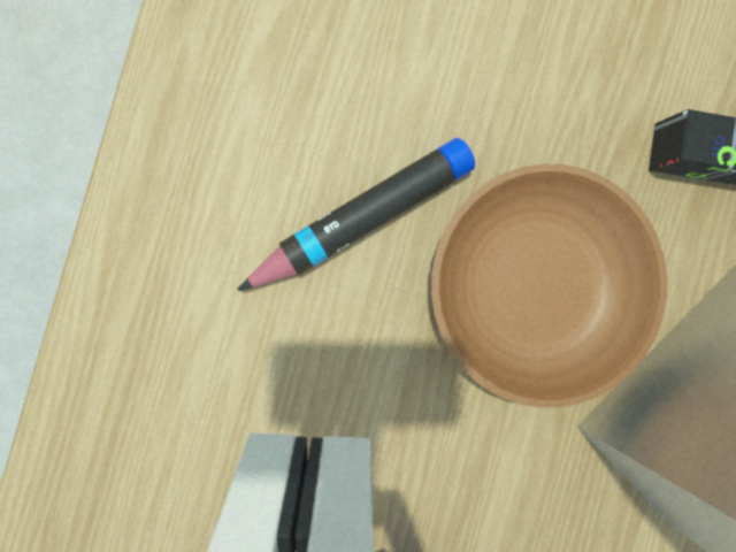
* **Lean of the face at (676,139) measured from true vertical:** 0 degrees
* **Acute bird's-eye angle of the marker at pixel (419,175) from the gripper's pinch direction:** 34 degrees
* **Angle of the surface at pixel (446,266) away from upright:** 38 degrees
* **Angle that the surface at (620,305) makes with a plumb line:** 52 degrees
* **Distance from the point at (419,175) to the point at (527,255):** 5.8 centimeters
